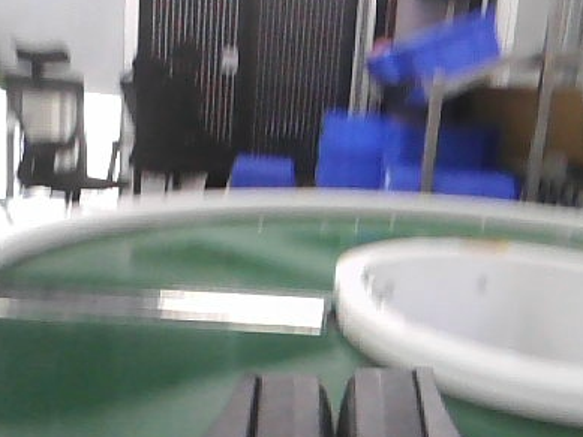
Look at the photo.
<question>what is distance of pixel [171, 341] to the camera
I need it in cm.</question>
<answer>roughly 85.4 cm</answer>
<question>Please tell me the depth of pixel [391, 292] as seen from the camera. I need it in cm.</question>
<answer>roughly 120.2 cm</answer>
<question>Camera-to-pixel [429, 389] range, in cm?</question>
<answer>roughly 11.5 cm</answer>
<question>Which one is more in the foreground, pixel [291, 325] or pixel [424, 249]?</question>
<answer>pixel [291, 325]</answer>
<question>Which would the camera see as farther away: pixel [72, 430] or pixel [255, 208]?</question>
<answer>pixel [255, 208]</answer>
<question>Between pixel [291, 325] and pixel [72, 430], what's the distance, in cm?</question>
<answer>roughly 35.5 cm</answer>
